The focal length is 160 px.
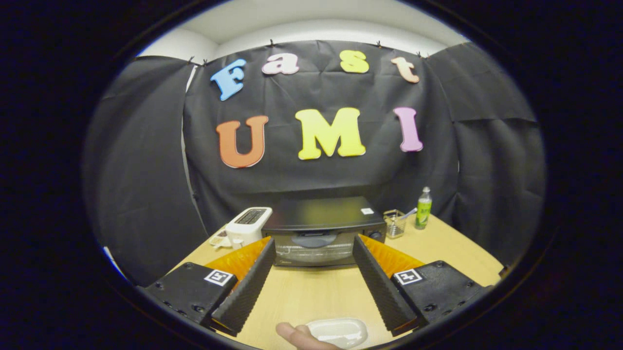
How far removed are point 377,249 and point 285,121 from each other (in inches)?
32.18

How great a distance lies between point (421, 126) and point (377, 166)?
1.391ft

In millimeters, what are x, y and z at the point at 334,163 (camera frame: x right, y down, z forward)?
(94, -106, 780)

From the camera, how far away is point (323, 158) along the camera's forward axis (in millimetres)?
781

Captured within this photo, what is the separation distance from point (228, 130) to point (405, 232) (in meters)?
1.07

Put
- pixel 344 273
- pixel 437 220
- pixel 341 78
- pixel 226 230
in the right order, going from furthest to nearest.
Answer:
pixel 341 78 → pixel 437 220 → pixel 226 230 → pixel 344 273

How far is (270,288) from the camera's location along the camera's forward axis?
340 millimetres

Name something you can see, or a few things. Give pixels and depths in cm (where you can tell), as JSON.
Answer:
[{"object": "white slot toaster", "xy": [248, 225], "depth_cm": 45.1}, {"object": "black toaster oven", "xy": [322, 231], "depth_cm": 36.7}, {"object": "green bottle", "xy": [423, 209], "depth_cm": 53.1}, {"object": "wooden table", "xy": [311, 291], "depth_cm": 32.7}, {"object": "small white dish", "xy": [340, 332]}]

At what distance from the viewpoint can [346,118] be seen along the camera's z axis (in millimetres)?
776

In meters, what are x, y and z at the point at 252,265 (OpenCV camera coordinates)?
(-0.044, 0.067, 0.091)

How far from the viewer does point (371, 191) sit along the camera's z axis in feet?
2.57

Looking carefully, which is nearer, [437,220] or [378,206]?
[437,220]

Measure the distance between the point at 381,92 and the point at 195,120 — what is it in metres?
1.15

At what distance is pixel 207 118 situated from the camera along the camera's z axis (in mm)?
743

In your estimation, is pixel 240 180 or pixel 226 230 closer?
pixel 226 230

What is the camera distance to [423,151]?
76.5 centimetres

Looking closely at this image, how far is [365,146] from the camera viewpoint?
775mm

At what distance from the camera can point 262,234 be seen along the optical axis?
37.9cm
